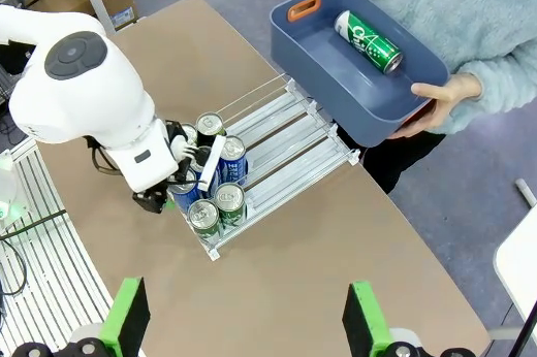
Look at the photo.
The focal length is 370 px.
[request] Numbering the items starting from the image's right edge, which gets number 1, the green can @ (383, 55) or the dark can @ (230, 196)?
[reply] the green can
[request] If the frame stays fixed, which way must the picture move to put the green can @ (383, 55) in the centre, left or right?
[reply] left
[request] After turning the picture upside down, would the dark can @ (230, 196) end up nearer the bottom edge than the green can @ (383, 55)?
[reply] no
